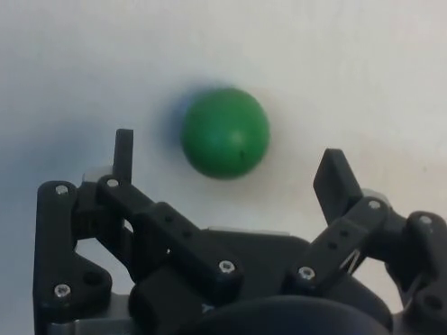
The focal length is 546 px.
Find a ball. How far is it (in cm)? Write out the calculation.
Pixel: (224, 131)
Endpoints: (224, 87), (224, 178)
Apparent size = 178 − 87 = 91 px
True size ≈ 4.3 cm
Distance = focal length × true size / apparent size = 546 × 4.3 / 91 = 25.8 cm
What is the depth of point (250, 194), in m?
0.315
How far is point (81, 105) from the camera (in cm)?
28.4
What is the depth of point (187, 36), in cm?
26.3
